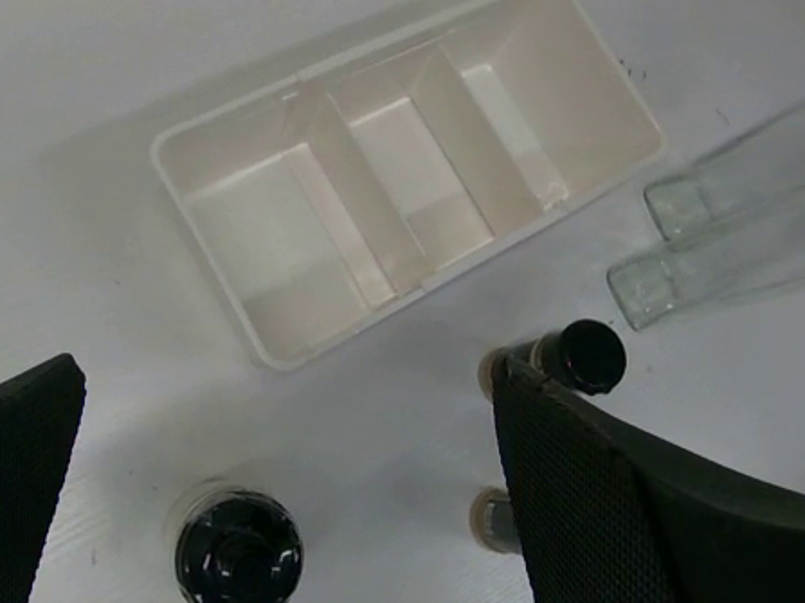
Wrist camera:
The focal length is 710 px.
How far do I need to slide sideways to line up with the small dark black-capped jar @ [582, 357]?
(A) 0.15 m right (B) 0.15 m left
(A) 0.15 m right
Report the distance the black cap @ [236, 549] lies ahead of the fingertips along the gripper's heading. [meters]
0.02 m
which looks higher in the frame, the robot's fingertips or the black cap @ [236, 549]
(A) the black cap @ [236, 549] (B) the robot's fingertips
(B) the robot's fingertips
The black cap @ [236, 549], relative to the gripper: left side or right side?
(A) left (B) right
(A) left
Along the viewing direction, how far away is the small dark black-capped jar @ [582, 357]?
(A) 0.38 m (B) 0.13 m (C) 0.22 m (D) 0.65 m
(A) 0.38 m
